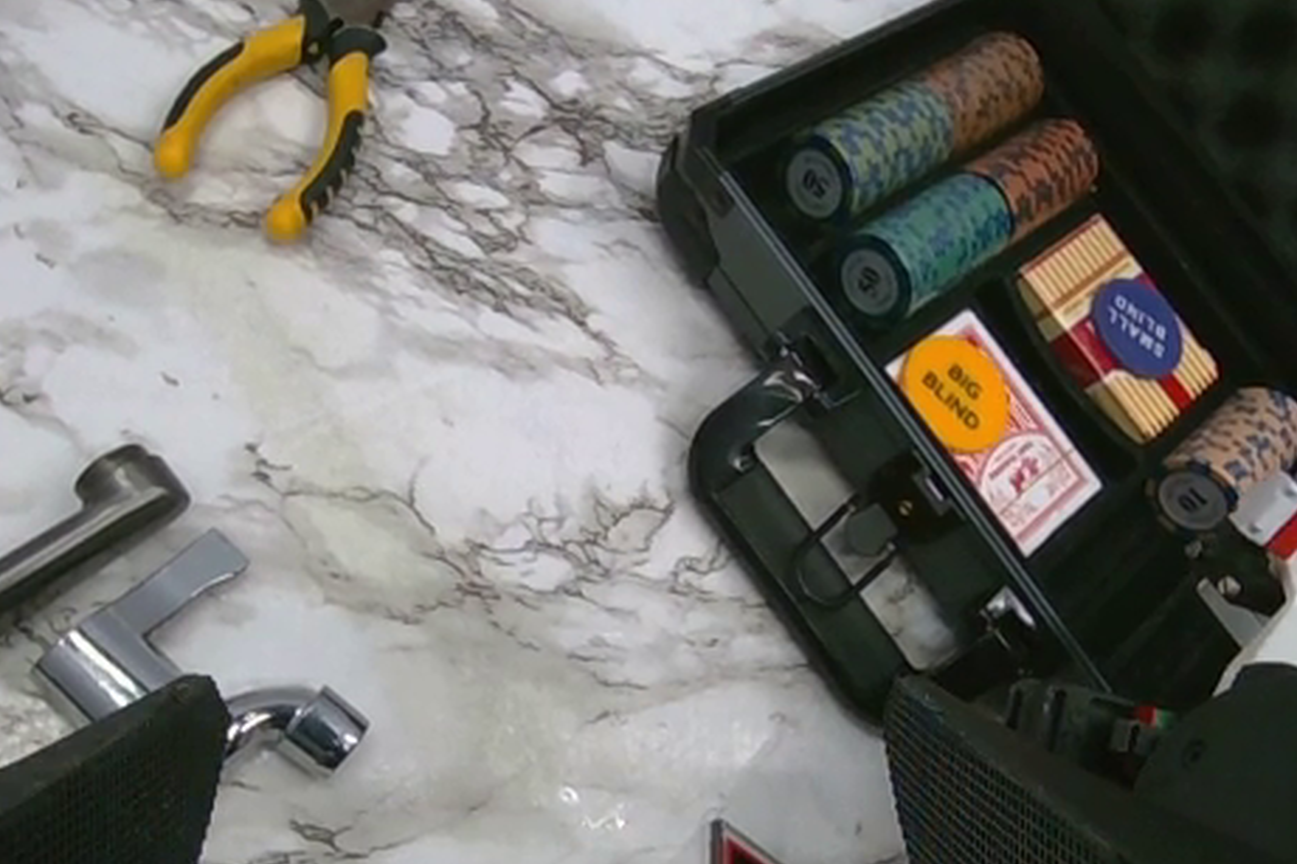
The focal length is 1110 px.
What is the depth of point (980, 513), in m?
0.386
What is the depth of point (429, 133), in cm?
41.3
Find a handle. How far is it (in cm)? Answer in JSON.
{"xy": [358, 43], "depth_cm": 39.8}
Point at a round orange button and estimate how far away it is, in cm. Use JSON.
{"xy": [952, 381], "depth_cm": 42.8}
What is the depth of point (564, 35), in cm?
45.1
